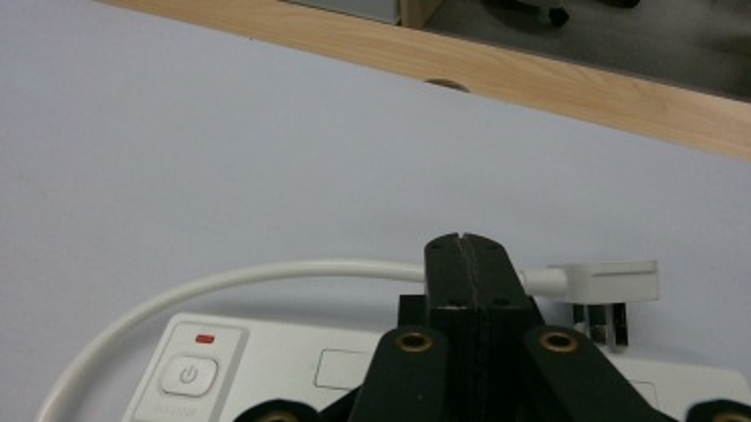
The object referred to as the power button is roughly 0.02 m long.
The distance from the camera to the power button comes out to 0.15 m.
